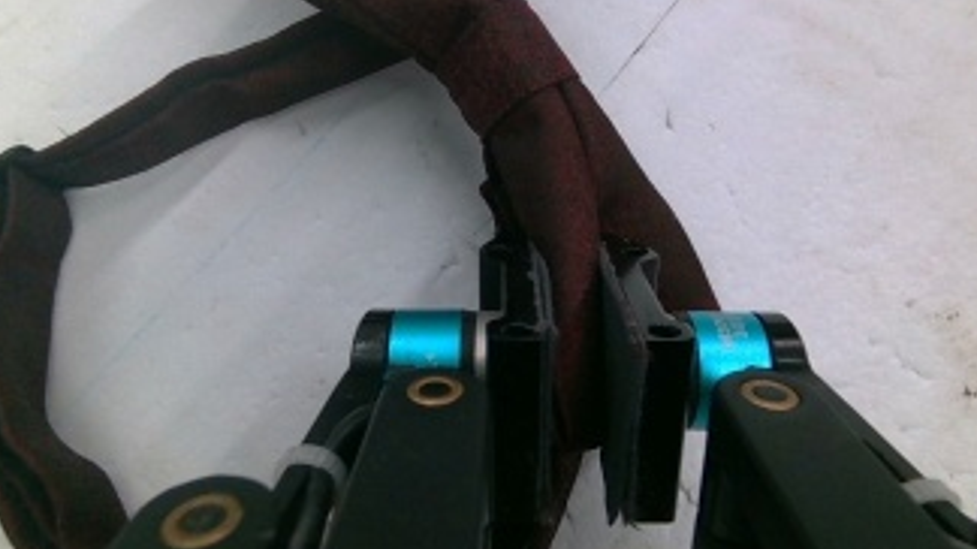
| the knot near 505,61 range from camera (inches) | 3.5 |
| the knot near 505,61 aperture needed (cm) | 1.6 |
